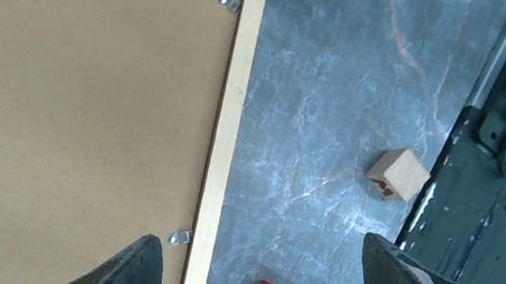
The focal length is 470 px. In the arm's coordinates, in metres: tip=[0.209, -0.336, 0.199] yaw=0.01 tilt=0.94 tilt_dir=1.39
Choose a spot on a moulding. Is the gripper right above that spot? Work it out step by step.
Moulding: at (218, 159)
Going straight down, the gripper lands at: (198, 223)
Gap right in the image ≈ 0.013 m
Gap up in the image ≈ 0.045 m
Image right, in the arm's axes = (cos(yaw), sin(yaw)) = (cos(0.01), sin(0.01)) = (1.000, 0.010)
Image up, in the arm's axes = (-sin(yaw), cos(yaw)) = (-0.010, 1.000)
Move = gap right * image right + gap up * image up = 0.013 * (1.000, 0.010) + 0.045 * (-0.010, 1.000) = (0.013, 0.045) m
Goal = tip + move = (0.209, -0.336) + (0.013, 0.045) = (0.222, -0.291) m
Distance to move = sqrt(0.013^2 + 0.045^2) = 0.047 m
Lined up (within 0.02 m)? 0.047 >= 0.02, so no
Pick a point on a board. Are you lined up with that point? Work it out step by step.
Board: at (19, 110)
Going straight down, the gripper lands at: (198, 223)
Gap right in the image ≈ -0.115 m
Gap up in the image ≈ 0.075 m
Image right, in the arm's axes = (cos(yaw), sin(yaw)) = (cos(0.01), sin(0.01)) = (1.000, 0.010)
Image up, in the arm's axes = (-sin(yaw), cos(yaw)) = (-0.010, 1.000)
Move = gap right * image right + gap up * image up = -0.115 * (1.000, 0.010) + 0.075 * (-0.010, 1.000) = (-0.116, 0.074) m
Goal = tip + move = (0.209, -0.336) + (-0.116, 0.074) = (0.093, -0.262) m
Distance to move = sqrt((-0.116)^2 + 0.074^2) = 0.138 m
Lined up (within 0.02 m)? 0.138 >= 0.02, so no
